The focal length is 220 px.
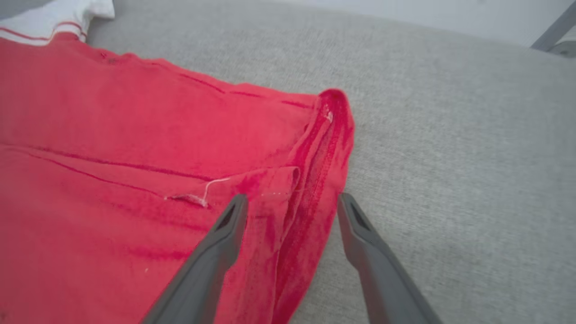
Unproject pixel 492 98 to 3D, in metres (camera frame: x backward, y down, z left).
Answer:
(-0.171, -0.050, -0.164)

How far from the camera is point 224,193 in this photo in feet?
0.44

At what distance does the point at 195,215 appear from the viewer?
130 mm

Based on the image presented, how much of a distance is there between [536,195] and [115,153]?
0.28 meters

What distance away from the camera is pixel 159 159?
0.14 metres

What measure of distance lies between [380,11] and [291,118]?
1.004 ft

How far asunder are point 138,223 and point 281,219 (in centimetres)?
8.4

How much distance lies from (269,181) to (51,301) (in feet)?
0.46

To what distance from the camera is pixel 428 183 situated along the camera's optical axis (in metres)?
0.14

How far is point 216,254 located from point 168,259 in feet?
0.23

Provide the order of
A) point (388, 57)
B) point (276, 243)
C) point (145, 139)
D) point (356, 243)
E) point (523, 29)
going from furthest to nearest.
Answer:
point (523, 29) → point (388, 57) → point (145, 139) → point (276, 243) → point (356, 243)

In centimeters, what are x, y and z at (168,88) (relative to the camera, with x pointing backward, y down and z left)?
(-16.4, -5.5, 8.9)

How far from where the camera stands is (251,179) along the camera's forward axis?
13.5cm

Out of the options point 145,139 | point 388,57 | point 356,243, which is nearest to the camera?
point 356,243

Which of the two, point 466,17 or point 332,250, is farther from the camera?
point 466,17

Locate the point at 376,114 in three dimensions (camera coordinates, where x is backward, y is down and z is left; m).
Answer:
(-0.166, -0.035, -0.067)

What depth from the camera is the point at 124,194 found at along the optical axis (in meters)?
0.13

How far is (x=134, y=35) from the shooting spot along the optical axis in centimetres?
22.2

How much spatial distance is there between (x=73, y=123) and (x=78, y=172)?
4.2cm

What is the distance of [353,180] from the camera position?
0.477 ft

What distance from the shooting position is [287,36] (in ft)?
0.68

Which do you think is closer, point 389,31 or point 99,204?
point 99,204

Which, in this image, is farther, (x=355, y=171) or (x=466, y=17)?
(x=466, y=17)
